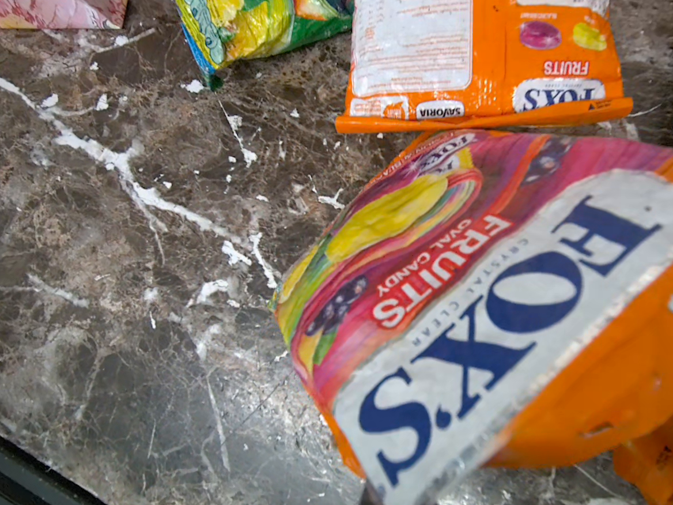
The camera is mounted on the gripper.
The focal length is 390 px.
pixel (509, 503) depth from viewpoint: 17 centimetres
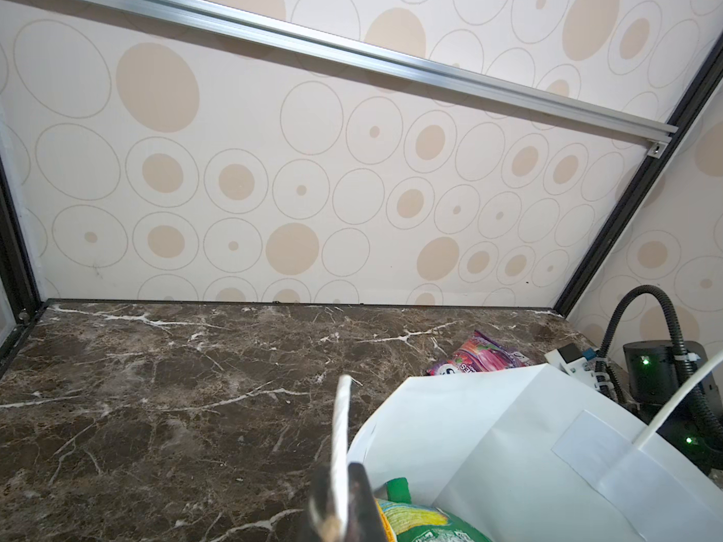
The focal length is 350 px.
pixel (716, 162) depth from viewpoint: 74 centimetres
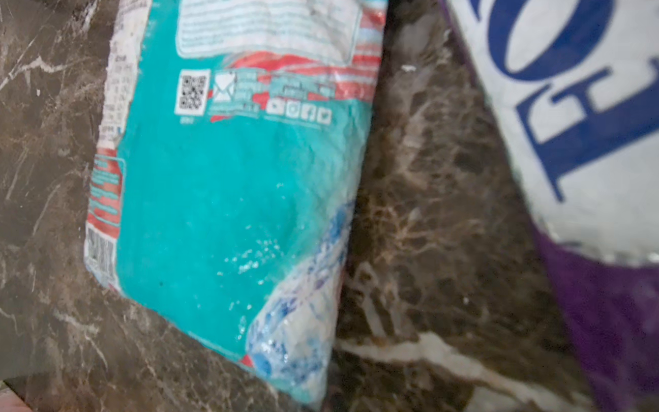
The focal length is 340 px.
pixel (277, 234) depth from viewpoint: 8 centimetres
